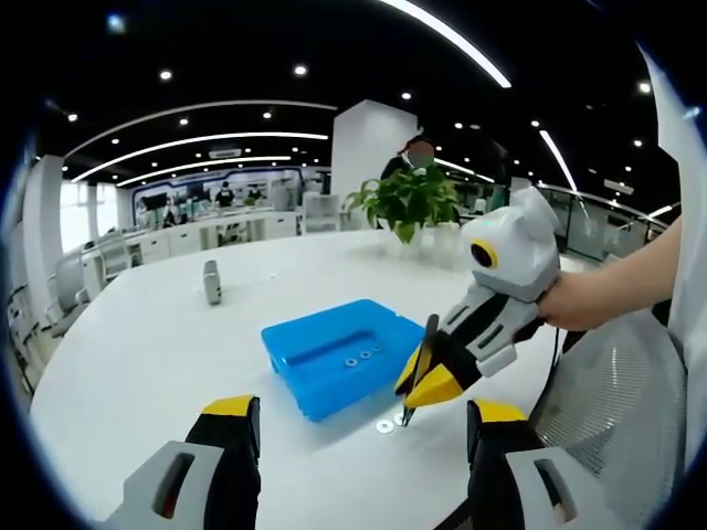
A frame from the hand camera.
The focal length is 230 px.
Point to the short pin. No short pin in view, so I can't say.
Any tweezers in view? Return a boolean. true
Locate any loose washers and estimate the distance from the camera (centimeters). (384, 426), 19.9 cm
